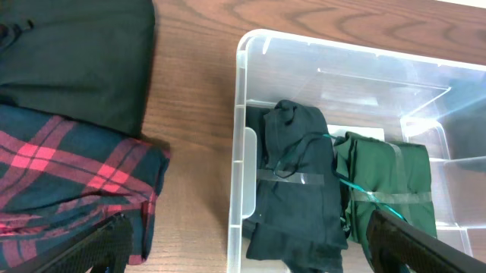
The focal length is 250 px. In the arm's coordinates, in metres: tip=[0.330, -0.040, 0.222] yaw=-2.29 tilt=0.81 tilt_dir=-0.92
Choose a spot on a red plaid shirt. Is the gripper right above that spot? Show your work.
Red plaid shirt: at (69, 182)
Going straight down, the gripper lands at: (207, 221)
Offset right in the picture ≈ -0.145 m
Offset up in the picture ≈ 0.037 m
Picture right, in the arm's axes = (cos(yaw), sin(yaw)) = (cos(-2.29), sin(-2.29)) = (-0.659, -0.752)
Picture up, in the arm's axes = (-sin(yaw), cos(yaw)) = (0.752, -0.659)
Move = offset right * picture right + offset up * picture up = -0.145 * (-0.659, -0.752) + 0.037 * (0.752, -0.659) = (0.123, 0.085) m
Goal = tip + move = (0.330, -0.040) + (0.123, 0.085) = (0.453, 0.045) m
Distance to move = sqrt(0.123^2 + 0.085^2) = 0.150 m
Lined up (within 0.02 m)? 0.150 >= 0.02, so no
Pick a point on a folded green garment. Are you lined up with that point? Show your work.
Folded green garment: at (387, 182)
Going straight down, the gripper lands at: (207, 221)
Offset right in the picture ≈ 0.216 m
Offset up in the picture ≈ 0.047 m
Picture right, in the arm's axes = (cos(yaw), sin(yaw)) = (cos(-2.29), sin(-2.29)) = (-0.659, -0.752)
Picture up, in the arm's axes = (-sin(yaw), cos(yaw)) = (0.752, -0.659)
Move = offset right * picture right + offset up * picture up = 0.216 * (-0.659, -0.752) + 0.047 * (0.752, -0.659) = (-0.107, -0.193) m
Goal = tip + move = (0.330, -0.040) + (-0.107, -0.193) = (0.223, -0.233) m
Distance to move = sqrt((-0.107)^2 + (-0.193)^2) = 0.221 m
Lined up (within 0.02 m)? 0.221 >= 0.02, so no
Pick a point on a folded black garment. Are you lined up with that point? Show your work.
Folded black garment: at (300, 182)
Going straight down, the gripper lands at: (207, 221)
Offset right in the picture ≈ 0.107 m
Offset up in the picture ≈ 0.046 m
Picture right, in the arm's axes = (cos(yaw), sin(yaw)) = (cos(-2.29), sin(-2.29)) = (-0.659, -0.752)
Picture up, in the arm's axes = (-sin(yaw), cos(yaw)) = (0.752, -0.659)
Move = offset right * picture right + offset up * picture up = 0.107 * (-0.659, -0.752) + 0.046 * (0.752, -0.659) = (-0.036, -0.111) m
Goal = tip + move = (0.330, -0.040) + (-0.036, -0.111) = (0.294, -0.151) m
Distance to move = sqrt((-0.036)^2 + (-0.111)^2) = 0.117 m
Lined up (within 0.02 m)? 0.117 >= 0.02, so no
